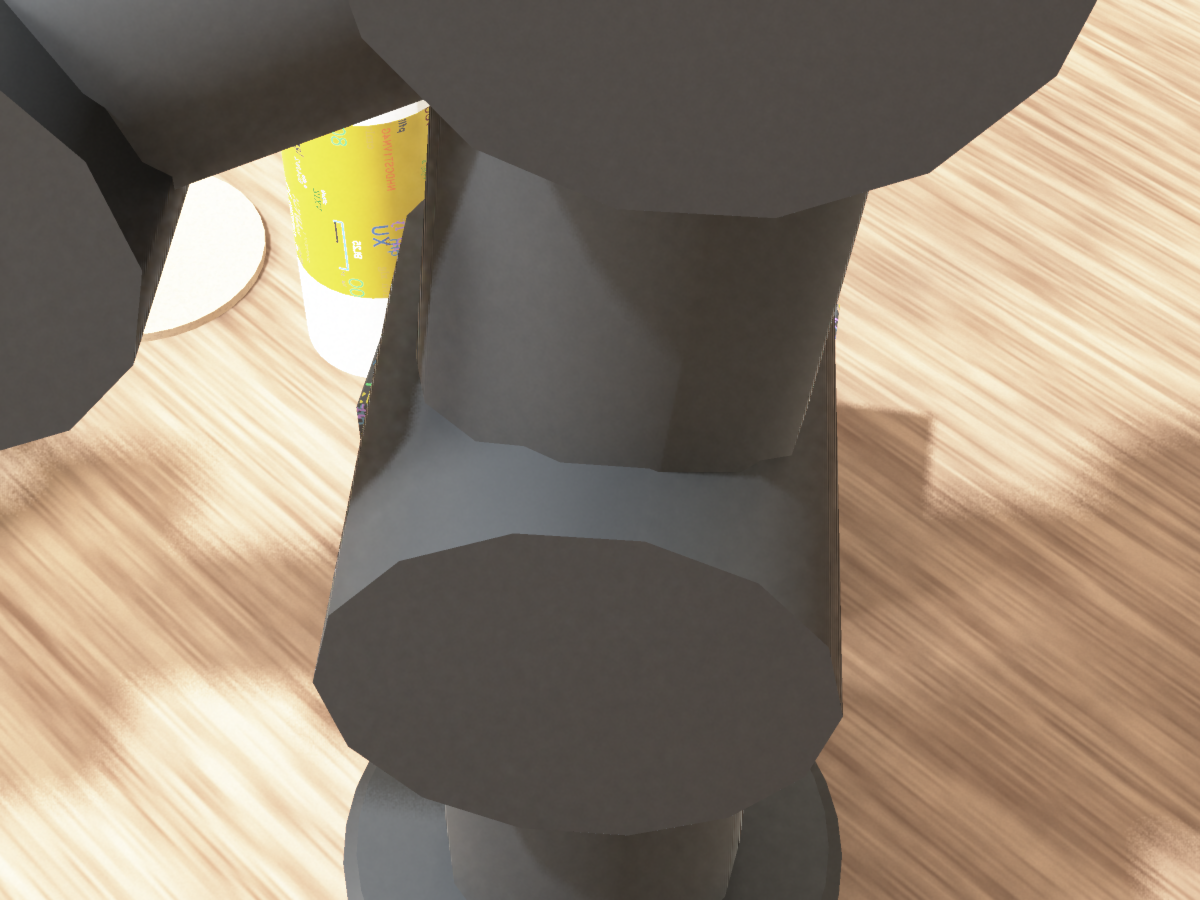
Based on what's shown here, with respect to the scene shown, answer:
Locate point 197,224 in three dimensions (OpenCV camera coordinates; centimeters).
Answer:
(-15.3, -8.6, 73.7)

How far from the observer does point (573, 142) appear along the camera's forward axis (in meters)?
0.275

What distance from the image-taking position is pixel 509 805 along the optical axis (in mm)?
413

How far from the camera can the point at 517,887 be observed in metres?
0.482

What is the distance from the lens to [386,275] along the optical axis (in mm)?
651

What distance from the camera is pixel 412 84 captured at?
0.883 feet

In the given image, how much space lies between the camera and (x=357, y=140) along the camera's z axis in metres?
0.607

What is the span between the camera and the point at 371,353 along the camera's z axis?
26.77 inches

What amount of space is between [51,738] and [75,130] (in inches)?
13.04

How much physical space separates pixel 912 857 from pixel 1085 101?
0.366m

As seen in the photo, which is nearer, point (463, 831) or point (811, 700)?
point (811, 700)

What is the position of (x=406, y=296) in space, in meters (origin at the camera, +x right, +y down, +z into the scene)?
(-0.041, -0.033, 0.414)

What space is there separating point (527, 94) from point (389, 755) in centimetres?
17.7

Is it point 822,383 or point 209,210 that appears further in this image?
point 209,210

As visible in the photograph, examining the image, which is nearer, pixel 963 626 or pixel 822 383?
pixel 822 383

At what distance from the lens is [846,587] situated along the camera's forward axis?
2.065ft

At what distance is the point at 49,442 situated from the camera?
668mm

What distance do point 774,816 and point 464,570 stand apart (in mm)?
211

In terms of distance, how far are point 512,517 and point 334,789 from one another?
10.13 inches

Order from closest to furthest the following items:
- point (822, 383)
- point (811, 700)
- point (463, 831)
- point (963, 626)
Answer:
point (811, 700) → point (822, 383) → point (463, 831) → point (963, 626)

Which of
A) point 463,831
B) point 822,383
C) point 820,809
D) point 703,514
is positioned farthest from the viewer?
point 820,809

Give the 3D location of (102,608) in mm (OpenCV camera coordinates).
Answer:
(-160, 51, 622)

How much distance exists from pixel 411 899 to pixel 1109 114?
456 mm
